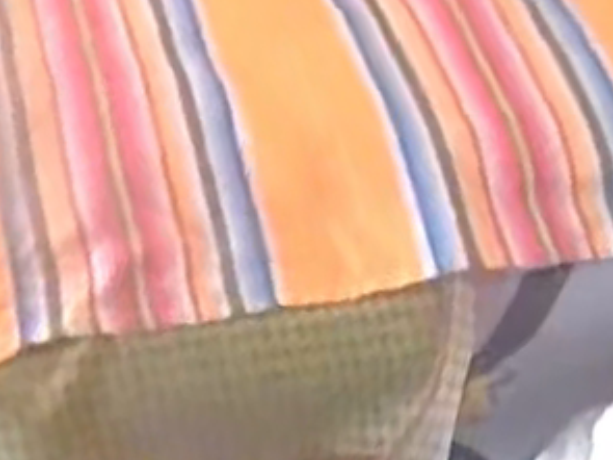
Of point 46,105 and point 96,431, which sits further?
point 46,105

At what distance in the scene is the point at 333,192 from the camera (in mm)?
672

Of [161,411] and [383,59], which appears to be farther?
[383,59]

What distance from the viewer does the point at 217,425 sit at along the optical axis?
2.069 ft

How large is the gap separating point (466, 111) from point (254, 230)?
126 mm

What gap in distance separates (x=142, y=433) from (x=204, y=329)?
0.054 m

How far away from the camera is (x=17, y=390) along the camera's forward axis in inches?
23.41

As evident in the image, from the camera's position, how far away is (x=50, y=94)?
699 millimetres

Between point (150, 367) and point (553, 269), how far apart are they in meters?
0.182

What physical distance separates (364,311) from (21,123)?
0.191 m

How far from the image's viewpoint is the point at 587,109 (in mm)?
676

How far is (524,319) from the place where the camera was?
640 mm

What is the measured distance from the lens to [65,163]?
66.4cm

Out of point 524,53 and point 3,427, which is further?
point 524,53

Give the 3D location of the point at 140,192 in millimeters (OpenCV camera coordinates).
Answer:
(-72, -16, 647)

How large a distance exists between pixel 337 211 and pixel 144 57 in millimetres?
130

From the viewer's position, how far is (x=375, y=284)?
0.624 m

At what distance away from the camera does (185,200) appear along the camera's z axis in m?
0.644

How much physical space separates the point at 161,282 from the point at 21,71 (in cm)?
14.6

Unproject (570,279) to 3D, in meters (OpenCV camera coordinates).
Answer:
(0.119, 0.022, 0.639)

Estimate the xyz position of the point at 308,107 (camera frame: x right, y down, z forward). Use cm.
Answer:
(0.2, -6.1, 72.2)
